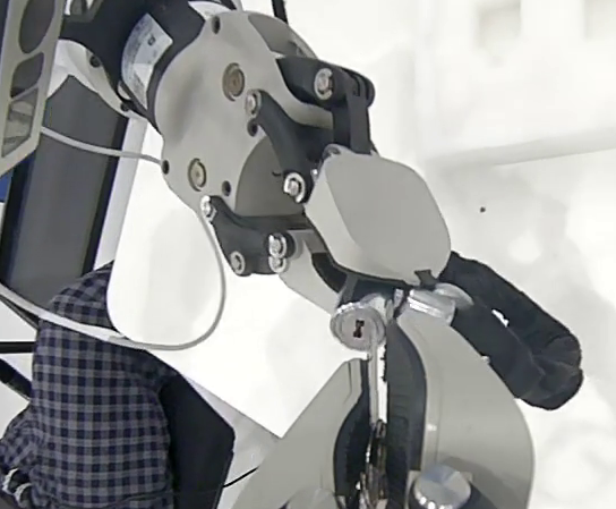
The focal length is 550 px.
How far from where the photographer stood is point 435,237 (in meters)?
0.191

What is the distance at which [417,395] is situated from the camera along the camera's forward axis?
100mm

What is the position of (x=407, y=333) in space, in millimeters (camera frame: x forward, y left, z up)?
(113, -20, -17)

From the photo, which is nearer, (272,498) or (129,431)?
(272,498)

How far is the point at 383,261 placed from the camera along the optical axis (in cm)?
16.9

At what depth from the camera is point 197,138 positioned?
0.234 m

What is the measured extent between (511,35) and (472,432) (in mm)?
437

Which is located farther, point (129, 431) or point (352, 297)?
point (129, 431)

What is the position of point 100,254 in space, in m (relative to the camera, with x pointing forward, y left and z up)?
(1.182, 0.416, -0.008)

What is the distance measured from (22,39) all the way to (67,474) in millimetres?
756

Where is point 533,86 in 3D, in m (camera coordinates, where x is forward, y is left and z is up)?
(0.432, -0.175, 0.132)

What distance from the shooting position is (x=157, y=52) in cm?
23.5

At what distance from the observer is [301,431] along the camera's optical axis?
0.343 feet

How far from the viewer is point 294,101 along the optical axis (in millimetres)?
201

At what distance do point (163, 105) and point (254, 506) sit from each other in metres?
0.183

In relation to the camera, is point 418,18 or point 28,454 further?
point 28,454

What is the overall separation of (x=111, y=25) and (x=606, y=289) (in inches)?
14.41

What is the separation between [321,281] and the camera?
0.669 feet

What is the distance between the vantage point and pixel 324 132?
20.1 centimetres

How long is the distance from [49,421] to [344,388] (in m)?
0.776

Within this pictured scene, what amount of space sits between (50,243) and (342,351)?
3.038 feet

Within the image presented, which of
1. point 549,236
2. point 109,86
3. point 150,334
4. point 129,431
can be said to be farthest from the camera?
point 129,431

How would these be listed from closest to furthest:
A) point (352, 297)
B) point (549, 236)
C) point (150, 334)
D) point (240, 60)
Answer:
1. point (352, 297)
2. point (240, 60)
3. point (549, 236)
4. point (150, 334)
